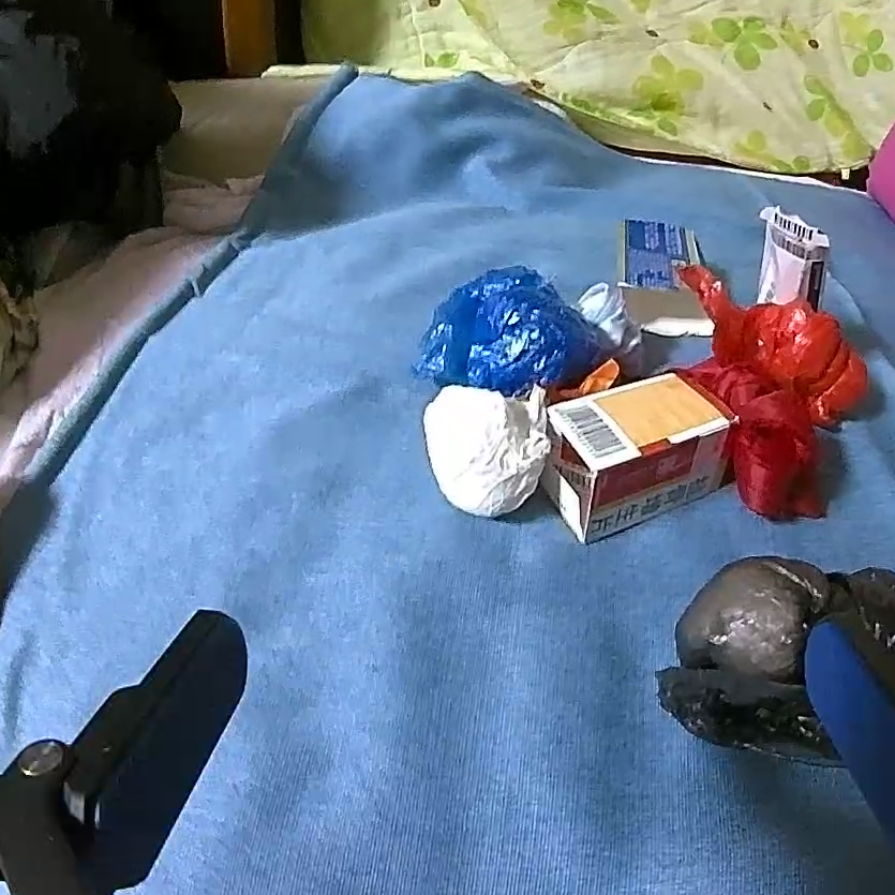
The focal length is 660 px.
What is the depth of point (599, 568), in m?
0.28
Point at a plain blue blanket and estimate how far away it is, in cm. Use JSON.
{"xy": [417, 766], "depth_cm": 21.0}
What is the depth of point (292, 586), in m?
0.26
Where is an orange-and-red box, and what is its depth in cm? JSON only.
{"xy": [637, 448], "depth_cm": 27.1}
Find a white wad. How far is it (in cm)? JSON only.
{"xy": [487, 448], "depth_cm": 27.2}
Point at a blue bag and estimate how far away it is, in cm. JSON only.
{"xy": [503, 330], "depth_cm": 33.9}
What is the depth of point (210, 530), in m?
0.28
